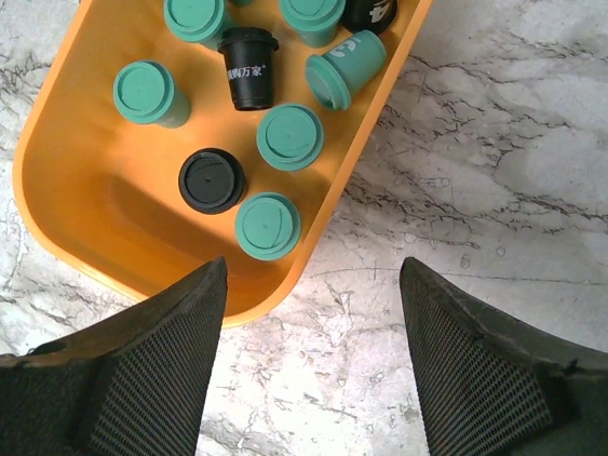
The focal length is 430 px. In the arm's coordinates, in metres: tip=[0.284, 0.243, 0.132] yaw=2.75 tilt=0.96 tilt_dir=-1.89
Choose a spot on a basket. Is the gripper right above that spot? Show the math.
Basket: at (91, 197)
Spot straight below the gripper: (331, 265)
Error right in the image ~ -0.148 m
Error up in the image ~ 0.042 m
Image right, in the arm's axes = (cos(yaw), sin(yaw)) = (cos(2.75), sin(2.75)) = (-0.924, 0.382)
Image up, in the arm's axes = (-sin(yaw), cos(yaw)) = (-0.382, -0.924)
Move = error right * image right + error up * image up = -0.148 * (-0.924, 0.382) + 0.042 * (-0.382, -0.924) = (0.121, -0.095) m
New position = tip + move = (0.284, 0.243) + (0.121, -0.095) = (0.405, 0.148) m
Length of the move = sqrt(0.121**2 + (-0.095)**2) = 0.154 m
Lined up (within 0.02 m)? 0.154 >= 0.02, so no
